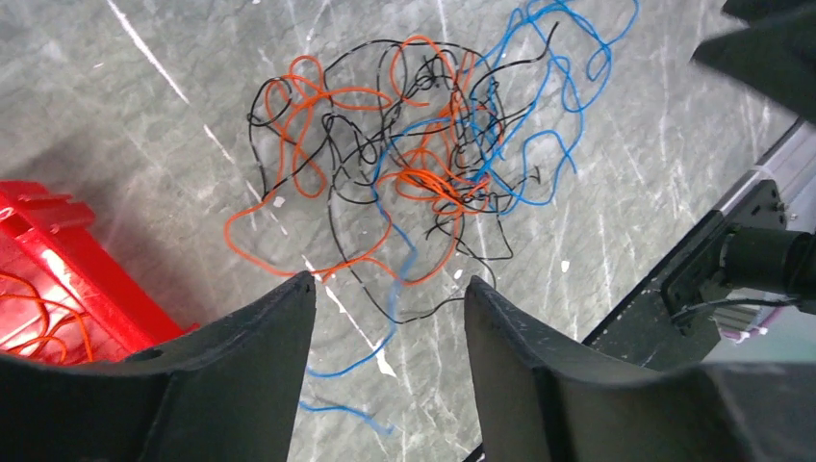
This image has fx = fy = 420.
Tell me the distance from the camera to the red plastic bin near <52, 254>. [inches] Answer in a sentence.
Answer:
Its depth is about 6.3 inches.
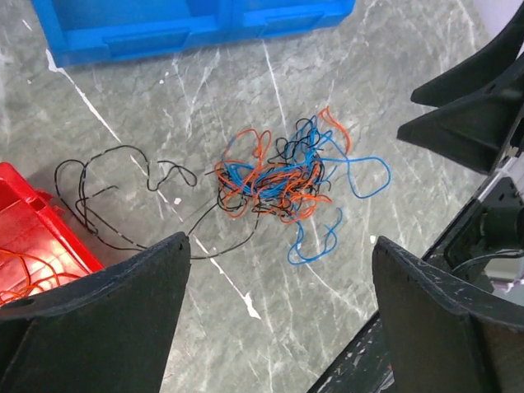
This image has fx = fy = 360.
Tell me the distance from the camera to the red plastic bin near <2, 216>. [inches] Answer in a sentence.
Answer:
Its depth is about 11.4 inches.
